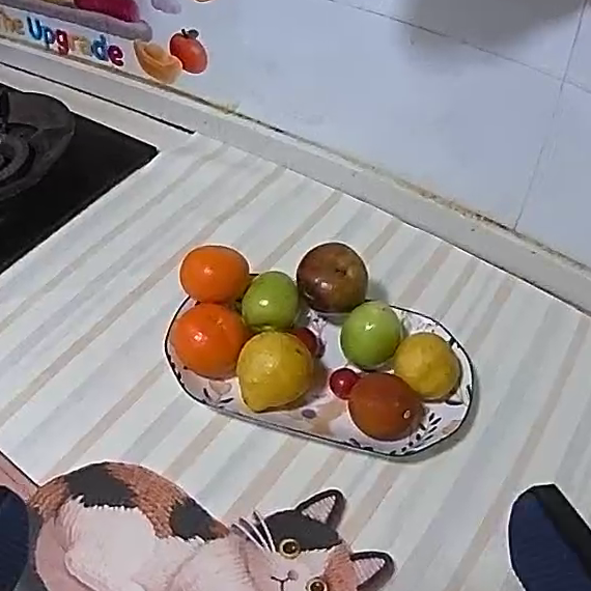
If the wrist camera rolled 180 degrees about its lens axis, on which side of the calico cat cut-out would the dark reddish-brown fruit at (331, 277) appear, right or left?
left
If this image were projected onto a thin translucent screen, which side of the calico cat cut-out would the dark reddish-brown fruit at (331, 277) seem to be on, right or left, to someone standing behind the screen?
left
